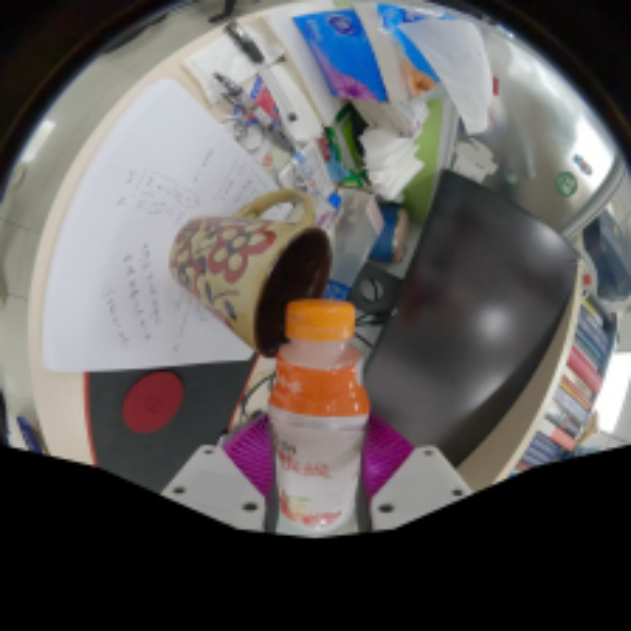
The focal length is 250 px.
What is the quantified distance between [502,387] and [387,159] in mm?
441

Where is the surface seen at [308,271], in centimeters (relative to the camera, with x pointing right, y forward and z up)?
(-0.6, 18.4, 3.2)

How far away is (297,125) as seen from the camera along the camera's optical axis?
0.195 meters

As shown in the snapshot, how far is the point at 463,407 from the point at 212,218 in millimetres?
500

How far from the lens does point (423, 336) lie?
0.413 meters

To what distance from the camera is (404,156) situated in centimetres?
30.5

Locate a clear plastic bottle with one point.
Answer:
(316, 423)

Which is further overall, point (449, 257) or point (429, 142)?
point (449, 257)

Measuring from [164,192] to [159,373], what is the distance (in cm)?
17.0

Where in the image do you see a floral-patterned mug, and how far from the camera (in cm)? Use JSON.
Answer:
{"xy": [243, 266], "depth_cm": 12.0}

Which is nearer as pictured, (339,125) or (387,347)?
(339,125)

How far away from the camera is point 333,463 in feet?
0.347

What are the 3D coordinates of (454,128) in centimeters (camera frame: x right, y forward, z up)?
(20.9, 24.0, 28.2)

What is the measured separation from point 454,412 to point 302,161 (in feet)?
1.620

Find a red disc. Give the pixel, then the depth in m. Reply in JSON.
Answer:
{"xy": [147, 404], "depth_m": 0.200}

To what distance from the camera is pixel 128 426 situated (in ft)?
0.596

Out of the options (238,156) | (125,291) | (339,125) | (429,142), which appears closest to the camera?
(125,291)

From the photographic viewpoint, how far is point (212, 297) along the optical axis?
0.135 m

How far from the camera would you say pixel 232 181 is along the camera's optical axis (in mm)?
180

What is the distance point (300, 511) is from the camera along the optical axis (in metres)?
0.115
